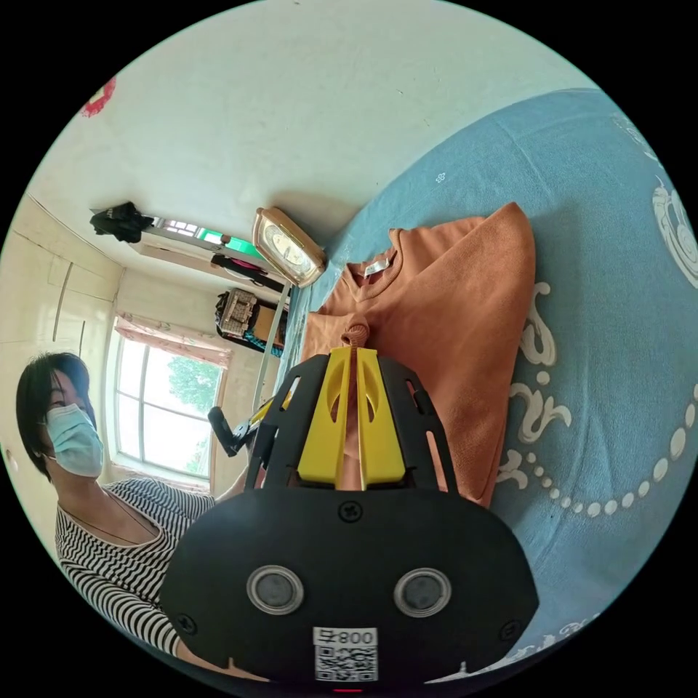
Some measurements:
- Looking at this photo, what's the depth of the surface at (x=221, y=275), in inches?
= 81.6
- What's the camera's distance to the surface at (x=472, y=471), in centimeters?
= 14.1
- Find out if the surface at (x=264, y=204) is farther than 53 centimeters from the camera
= Yes
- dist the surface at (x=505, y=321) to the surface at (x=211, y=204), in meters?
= 1.313
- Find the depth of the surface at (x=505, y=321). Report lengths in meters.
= 0.148
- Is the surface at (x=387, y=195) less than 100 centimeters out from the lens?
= Yes
